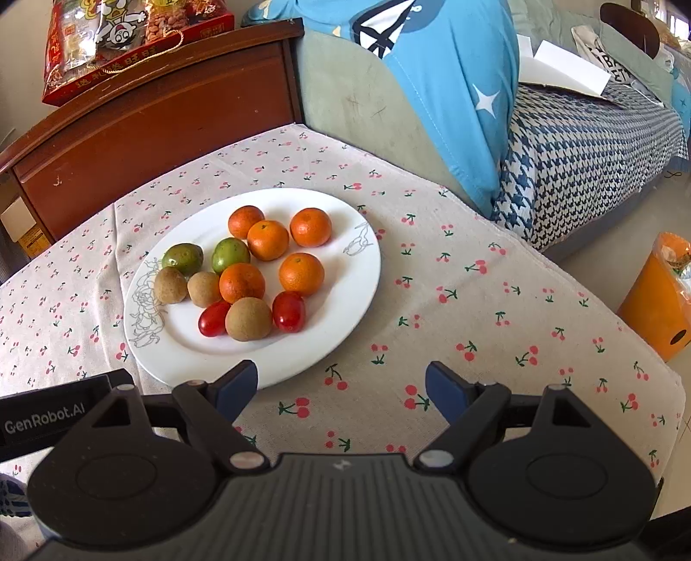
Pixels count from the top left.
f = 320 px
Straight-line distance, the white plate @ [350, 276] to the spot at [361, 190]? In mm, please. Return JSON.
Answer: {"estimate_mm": 123}
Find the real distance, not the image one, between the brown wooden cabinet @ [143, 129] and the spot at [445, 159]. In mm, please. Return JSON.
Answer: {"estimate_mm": 384}
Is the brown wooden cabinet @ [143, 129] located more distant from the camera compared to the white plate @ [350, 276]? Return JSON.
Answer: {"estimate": true}
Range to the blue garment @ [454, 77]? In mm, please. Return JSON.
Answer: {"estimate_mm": 197}
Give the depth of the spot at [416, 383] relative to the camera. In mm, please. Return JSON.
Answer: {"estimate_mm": 175}
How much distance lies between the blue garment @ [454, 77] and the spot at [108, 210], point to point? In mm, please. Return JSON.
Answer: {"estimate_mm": 431}
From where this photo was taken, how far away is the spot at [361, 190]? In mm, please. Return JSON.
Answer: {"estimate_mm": 304}
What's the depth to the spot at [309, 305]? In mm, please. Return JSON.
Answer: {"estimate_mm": 212}
